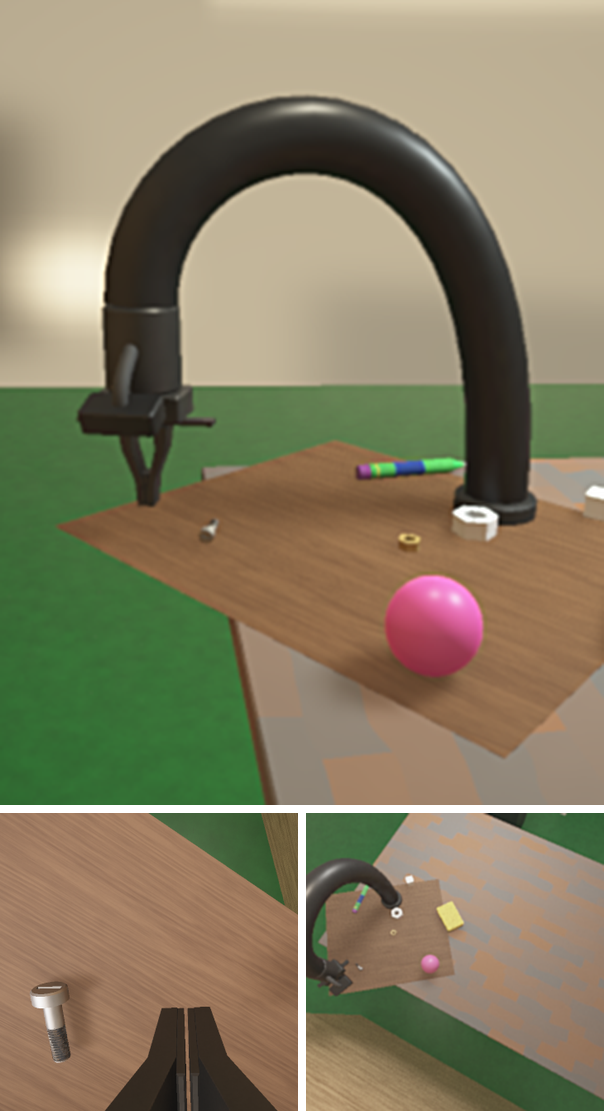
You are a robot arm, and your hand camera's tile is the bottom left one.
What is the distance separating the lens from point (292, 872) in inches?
31.02

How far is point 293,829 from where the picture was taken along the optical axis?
2.224 feet

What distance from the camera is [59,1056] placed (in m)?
0.142

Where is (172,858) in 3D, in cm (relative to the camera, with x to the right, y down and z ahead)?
(0.9, -4.0, 11.9)

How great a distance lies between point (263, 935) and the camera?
0.123 metres

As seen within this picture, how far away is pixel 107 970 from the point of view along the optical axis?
138 millimetres

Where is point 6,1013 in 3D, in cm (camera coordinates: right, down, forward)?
(-6.6, 2.4, 15.2)

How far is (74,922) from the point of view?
13.3cm

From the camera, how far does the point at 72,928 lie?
134 mm

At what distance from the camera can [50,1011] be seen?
0.443ft

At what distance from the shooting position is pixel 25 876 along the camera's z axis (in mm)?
130

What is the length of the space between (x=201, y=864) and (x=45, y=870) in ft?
0.205

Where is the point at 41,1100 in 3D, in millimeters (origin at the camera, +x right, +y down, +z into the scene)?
(-56, 72, 167)
